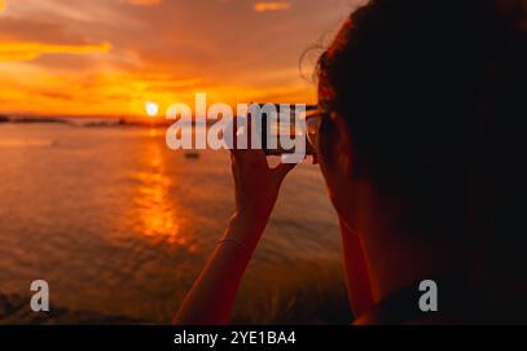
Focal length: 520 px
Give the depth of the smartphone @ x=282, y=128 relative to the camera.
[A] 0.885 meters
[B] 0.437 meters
A
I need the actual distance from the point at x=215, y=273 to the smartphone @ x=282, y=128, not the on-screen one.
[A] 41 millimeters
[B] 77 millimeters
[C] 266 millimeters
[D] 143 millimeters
C
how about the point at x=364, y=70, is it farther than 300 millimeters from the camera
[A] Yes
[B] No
A
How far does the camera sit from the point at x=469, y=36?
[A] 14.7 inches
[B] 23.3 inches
B
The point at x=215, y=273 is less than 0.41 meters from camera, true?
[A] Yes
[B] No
B
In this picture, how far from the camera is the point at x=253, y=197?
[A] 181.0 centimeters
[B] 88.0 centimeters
B
